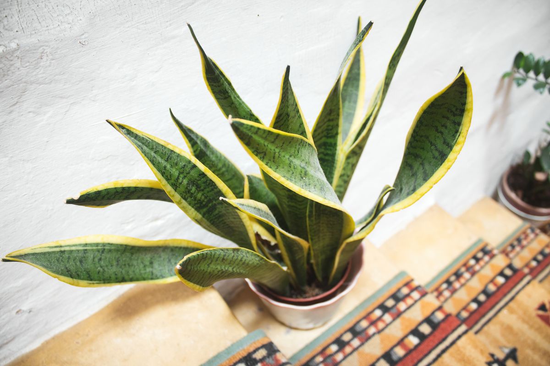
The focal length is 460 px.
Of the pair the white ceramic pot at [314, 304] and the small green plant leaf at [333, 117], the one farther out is the white ceramic pot.
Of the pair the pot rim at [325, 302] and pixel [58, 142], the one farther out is the pot rim at [325, 302].
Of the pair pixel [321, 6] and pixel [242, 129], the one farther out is pixel [321, 6].
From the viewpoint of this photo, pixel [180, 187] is 21.5 inches away.
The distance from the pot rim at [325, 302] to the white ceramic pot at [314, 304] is 0.7 inches.
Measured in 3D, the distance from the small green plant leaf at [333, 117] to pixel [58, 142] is 14.3 inches.
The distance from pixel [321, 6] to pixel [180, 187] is 14.1 inches.
